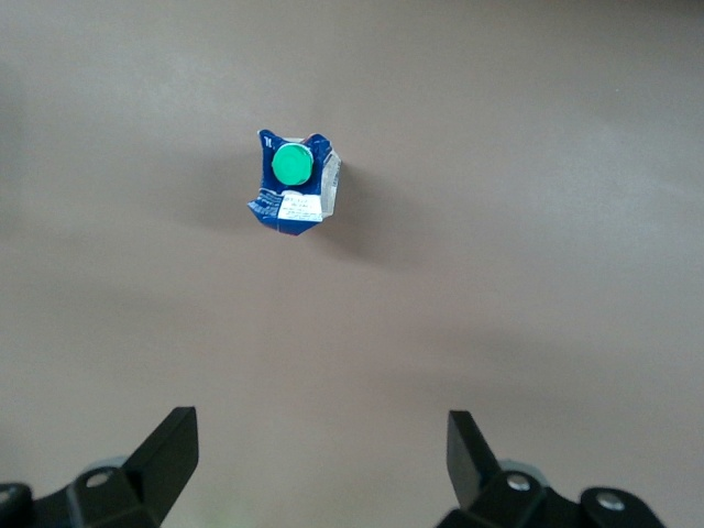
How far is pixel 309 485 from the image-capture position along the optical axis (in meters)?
0.605

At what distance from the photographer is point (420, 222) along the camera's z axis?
0.542 m

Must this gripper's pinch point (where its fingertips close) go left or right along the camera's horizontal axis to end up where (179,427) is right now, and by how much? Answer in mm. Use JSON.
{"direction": "left", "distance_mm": 45}

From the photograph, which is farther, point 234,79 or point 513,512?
point 234,79

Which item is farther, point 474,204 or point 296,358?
point 296,358

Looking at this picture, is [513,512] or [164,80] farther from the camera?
[164,80]

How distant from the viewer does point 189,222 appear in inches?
21.31

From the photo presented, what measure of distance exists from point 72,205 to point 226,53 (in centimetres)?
27.3

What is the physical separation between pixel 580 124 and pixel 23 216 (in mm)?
711

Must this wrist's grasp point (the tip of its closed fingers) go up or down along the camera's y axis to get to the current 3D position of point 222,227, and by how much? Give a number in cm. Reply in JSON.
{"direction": "up", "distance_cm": 10.9}

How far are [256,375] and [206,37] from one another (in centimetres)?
43.0

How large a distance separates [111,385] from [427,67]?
0.586 m

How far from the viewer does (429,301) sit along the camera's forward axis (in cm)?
55.9

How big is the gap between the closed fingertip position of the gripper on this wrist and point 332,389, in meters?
0.431

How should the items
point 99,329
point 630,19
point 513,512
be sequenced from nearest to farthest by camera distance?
point 513,512
point 630,19
point 99,329

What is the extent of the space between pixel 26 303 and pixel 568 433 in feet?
2.484

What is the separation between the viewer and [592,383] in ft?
1.896

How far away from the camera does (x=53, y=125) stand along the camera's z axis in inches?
20.50

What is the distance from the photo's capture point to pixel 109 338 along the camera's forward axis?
567 mm

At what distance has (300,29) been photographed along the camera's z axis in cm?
50.2

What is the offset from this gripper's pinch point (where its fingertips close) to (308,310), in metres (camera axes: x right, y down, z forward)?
(-0.050, -0.001, 0.397)

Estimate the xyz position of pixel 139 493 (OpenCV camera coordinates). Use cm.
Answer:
(-5.8, 6.1, 11.3)

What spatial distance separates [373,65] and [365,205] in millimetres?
167

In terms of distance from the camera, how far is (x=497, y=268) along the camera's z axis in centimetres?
55.2

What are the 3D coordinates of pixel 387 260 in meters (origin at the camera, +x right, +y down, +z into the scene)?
(0.042, -0.007, 0.550)

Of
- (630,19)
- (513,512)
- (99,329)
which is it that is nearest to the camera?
(513,512)

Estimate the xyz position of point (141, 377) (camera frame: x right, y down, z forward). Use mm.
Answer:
(-291, 153, 577)
